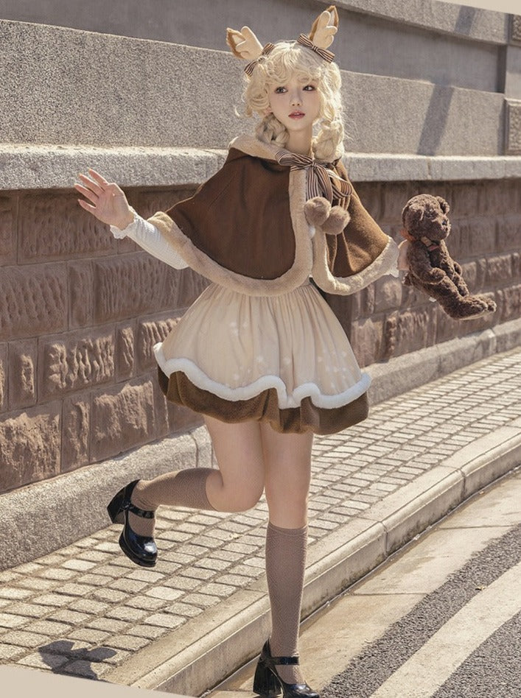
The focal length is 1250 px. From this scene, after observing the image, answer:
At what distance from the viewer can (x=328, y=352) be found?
168 inches

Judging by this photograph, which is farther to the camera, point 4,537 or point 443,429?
point 443,429

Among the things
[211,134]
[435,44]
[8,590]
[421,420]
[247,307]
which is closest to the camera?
[247,307]

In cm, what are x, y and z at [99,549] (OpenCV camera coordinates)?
(-72, 90, 562)

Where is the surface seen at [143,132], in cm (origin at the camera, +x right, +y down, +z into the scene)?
(-58, -108, 625)

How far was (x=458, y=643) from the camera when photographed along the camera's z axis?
4.82 m

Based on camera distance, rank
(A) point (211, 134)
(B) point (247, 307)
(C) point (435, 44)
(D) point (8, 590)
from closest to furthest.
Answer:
(B) point (247, 307)
(D) point (8, 590)
(A) point (211, 134)
(C) point (435, 44)

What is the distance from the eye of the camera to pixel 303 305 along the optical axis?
167 inches

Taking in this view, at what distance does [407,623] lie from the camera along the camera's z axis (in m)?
5.12

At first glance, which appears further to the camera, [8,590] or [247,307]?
[8,590]

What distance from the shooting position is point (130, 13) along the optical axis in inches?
247

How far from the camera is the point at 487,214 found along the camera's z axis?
11.1 m

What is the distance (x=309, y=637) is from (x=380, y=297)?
4485 millimetres

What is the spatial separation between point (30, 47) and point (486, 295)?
6582 millimetres

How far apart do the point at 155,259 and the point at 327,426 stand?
8.01 feet

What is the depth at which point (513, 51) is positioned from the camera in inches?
452

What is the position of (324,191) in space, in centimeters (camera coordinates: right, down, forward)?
(22, -53, 423)

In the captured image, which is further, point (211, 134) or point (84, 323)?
point (211, 134)

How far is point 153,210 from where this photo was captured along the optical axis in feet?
20.7

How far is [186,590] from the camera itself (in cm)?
505

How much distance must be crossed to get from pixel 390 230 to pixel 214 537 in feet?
13.6

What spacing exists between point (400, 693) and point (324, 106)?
206 centimetres

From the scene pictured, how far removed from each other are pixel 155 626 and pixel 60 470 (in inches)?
50.6
